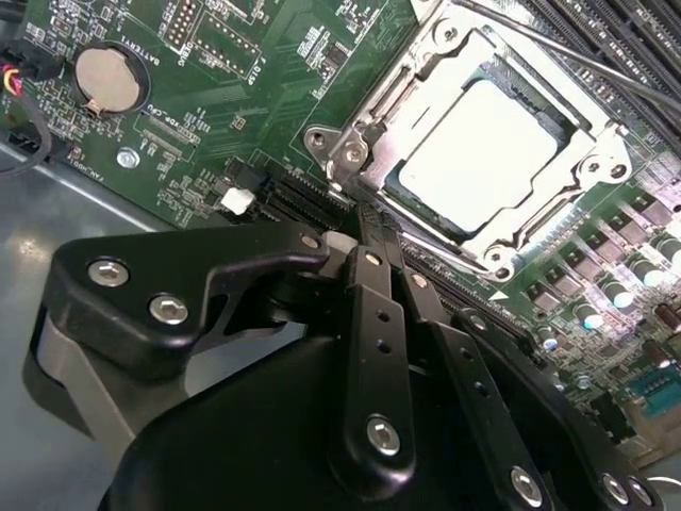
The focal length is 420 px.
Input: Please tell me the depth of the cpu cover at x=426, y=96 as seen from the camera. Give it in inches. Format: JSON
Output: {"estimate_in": 5.2}
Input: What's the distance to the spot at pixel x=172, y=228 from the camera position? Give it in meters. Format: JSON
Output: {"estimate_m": 0.168}
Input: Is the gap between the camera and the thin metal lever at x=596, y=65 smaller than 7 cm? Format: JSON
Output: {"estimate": false}
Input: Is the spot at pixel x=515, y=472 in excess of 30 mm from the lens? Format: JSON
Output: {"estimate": true}
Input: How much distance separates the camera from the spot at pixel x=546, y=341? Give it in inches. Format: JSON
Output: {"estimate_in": 7.3}
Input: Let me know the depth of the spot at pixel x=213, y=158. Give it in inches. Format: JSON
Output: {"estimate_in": 6.0}
